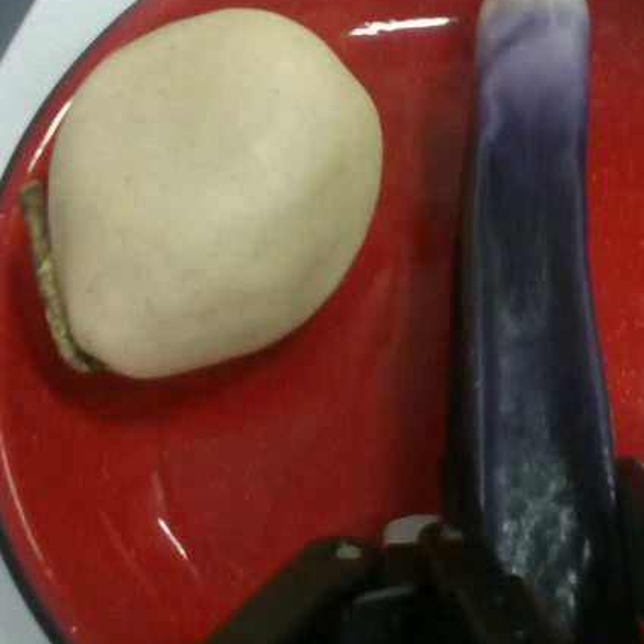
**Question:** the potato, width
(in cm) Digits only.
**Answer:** 8.3

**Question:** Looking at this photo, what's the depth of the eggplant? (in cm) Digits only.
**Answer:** 18.6

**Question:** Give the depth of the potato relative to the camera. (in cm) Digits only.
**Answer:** 19.1

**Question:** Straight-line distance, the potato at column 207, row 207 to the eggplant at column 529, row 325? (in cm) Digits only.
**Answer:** 7.1

